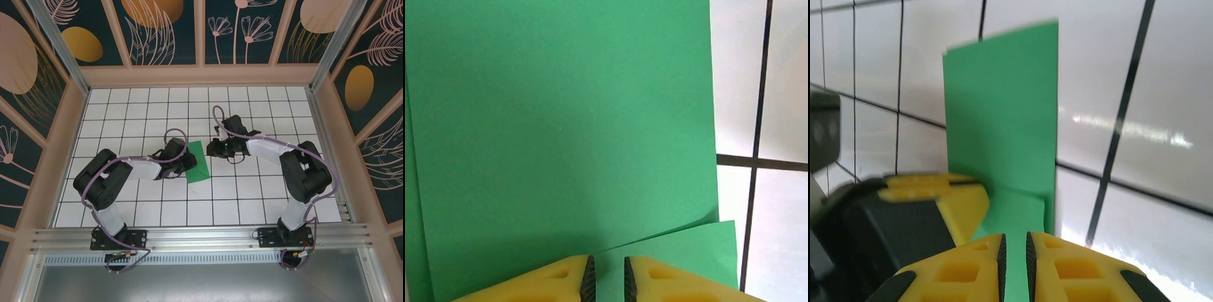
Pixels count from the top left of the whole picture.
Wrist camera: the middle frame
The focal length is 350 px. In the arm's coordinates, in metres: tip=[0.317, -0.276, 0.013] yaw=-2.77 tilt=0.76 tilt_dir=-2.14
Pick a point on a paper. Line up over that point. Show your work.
Paper: at (552, 106)
Going straight down, the gripper lands at: (597, 265)
Error right in the image ≈ -0.014 m
Error up in the image ≈ 0.044 m
Image right, in the arm's axes = (cos(yaw), sin(yaw)) = (cos(-2.77), sin(-2.77)) = (-0.932, -0.363)
Image up, in the arm's axes = (-sin(yaw), cos(yaw)) = (0.363, -0.932)
Move = error right × image right + error up × image up = -0.014 × (-0.932, -0.363) + 0.044 × (0.363, -0.932) = (0.029, -0.036) m
New position = tip + move = (0.317, -0.276) + (0.029, -0.036) = (0.346, -0.312) m
Length of the move = √(0.029² + (-0.036)²) = 0.046 m
Lined up already (within 0.02 m)? 0.046 ≥ 0.02, so no
